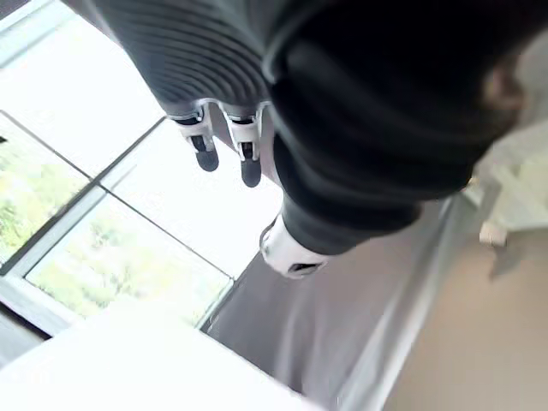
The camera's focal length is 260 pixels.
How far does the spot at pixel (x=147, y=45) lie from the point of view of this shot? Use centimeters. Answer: The spot at pixel (x=147, y=45) sits about 6.2 centimeters away.
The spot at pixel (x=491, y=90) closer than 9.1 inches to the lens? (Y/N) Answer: Y
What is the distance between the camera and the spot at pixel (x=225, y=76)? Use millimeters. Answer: It's about 69 millimeters away.
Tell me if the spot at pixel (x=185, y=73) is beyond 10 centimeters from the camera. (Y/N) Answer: N
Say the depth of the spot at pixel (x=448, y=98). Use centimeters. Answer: It's 8.3 centimeters away.
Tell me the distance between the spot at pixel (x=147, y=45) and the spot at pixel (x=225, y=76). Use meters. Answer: 0.019 meters
